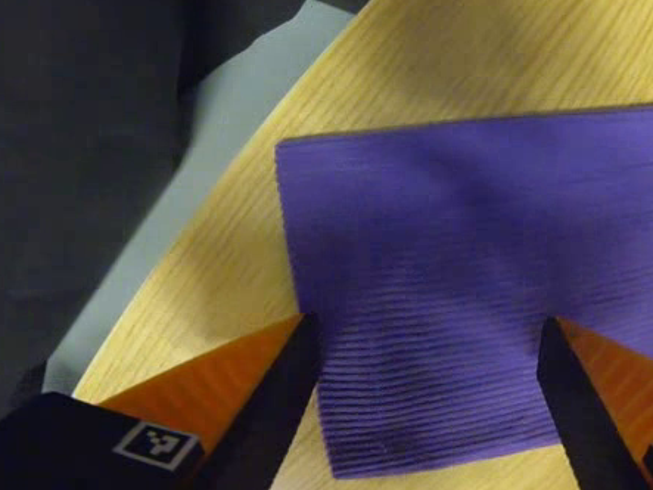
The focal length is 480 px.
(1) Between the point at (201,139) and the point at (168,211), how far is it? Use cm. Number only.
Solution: 12.5
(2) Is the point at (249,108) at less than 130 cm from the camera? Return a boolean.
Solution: True
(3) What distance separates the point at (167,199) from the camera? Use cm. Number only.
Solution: 65.2
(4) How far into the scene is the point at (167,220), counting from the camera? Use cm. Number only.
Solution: 65.7
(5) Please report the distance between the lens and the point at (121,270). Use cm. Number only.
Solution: 68.0
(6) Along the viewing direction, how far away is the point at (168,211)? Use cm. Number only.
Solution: 65.4
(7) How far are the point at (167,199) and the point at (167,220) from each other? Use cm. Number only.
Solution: 3.3
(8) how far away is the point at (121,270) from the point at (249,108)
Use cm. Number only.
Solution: 34.0
